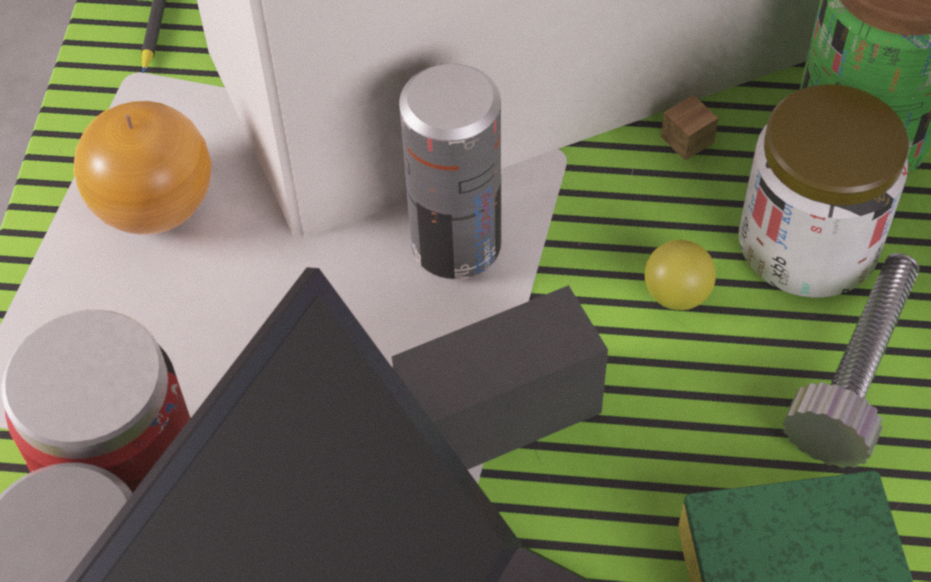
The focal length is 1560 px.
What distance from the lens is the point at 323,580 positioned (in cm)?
69.9

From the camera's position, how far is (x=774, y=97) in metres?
0.982

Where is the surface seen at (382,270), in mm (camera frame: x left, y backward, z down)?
(49, -913, -12)

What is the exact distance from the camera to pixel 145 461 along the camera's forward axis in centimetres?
74.8

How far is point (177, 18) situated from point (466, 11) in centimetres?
27.9

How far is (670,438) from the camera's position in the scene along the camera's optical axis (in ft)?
2.778

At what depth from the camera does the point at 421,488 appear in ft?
2.437

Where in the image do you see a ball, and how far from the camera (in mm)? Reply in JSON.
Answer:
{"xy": [680, 274], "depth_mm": 863}

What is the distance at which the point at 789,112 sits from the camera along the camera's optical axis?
2.767 feet

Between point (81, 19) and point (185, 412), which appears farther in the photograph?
point (81, 19)

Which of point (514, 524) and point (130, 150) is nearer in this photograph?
point (514, 524)

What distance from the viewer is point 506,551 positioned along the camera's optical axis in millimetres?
792

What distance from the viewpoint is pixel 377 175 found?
2.984ft

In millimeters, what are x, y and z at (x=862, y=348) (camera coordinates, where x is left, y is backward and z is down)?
(-214, -838, 31)

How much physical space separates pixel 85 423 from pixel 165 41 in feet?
1.221

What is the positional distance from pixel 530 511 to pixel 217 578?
0.219 m

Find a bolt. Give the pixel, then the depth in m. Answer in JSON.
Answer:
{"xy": [841, 404], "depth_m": 0.802}

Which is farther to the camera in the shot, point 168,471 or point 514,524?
point 514,524

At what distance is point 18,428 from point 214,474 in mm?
130
